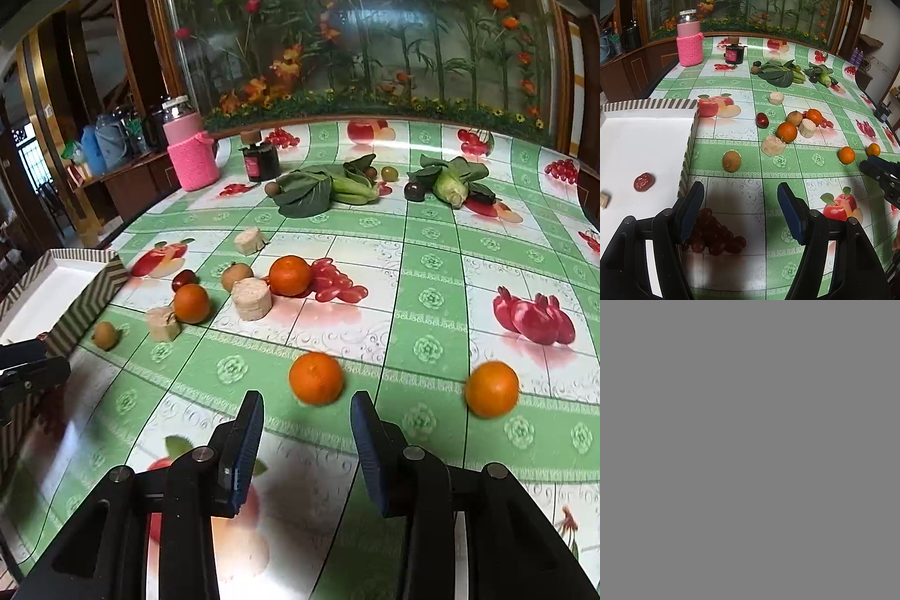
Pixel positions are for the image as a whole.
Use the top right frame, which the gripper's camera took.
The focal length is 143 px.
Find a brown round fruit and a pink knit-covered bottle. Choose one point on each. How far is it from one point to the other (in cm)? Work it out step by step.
Brown round fruit: pixel (731, 161), depth ~ 16.9 cm
Pink knit-covered bottle: pixel (690, 41), depth ~ 29.6 cm
Difference across the image ~ 34.6 cm
Depth difference = 29.6 - 16.9 = 12.7 cm
Distance = sqrt(difference across the image**2 + depth difference**2) = sqrt(34.6**2 + 12.7**2) = 36.9 cm
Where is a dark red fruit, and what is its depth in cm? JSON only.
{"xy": [762, 120], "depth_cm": 22.1}
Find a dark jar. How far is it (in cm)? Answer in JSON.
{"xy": [734, 53], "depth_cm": 35.2}
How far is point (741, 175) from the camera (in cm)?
18.0
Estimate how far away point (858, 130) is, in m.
0.26
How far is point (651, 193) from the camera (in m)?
0.15
